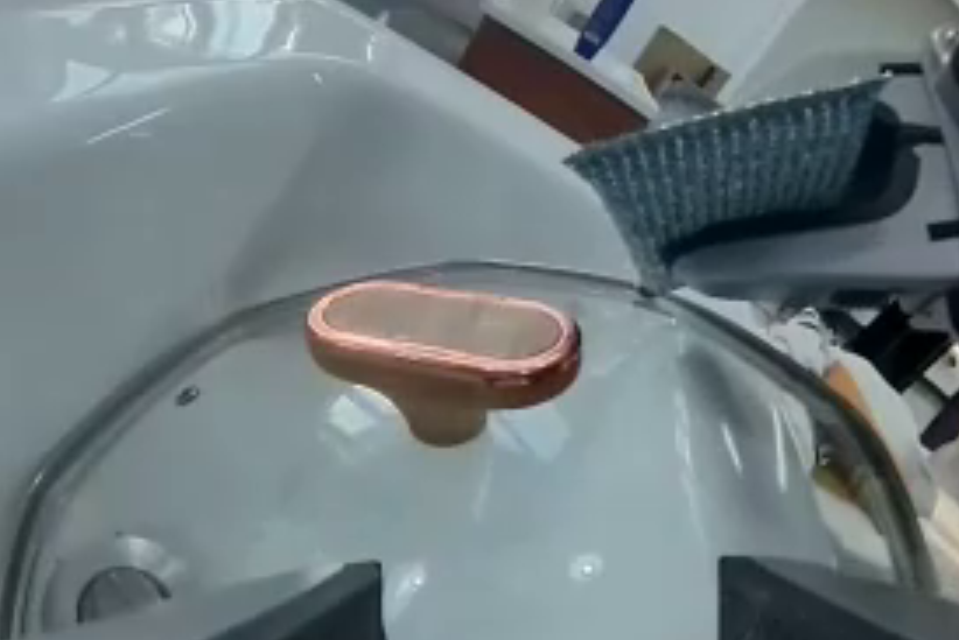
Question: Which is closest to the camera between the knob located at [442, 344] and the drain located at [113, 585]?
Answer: The knob, I think.

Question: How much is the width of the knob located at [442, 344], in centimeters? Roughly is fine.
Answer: I'd put it at 4 centimeters.

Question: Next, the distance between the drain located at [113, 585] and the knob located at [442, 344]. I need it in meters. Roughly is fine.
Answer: Roughly 0.16 meters.

